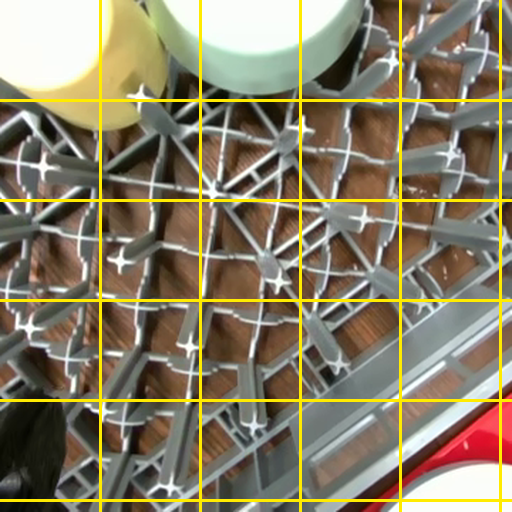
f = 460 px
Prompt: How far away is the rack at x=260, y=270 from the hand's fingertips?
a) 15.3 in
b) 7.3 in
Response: b) 7.3 in

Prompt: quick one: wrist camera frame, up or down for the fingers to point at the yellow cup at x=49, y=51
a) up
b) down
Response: a) up

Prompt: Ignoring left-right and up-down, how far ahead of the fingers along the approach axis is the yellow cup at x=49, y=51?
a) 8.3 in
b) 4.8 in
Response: b) 4.8 in

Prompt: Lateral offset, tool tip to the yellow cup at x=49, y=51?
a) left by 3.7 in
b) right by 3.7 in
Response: a) left by 3.7 in

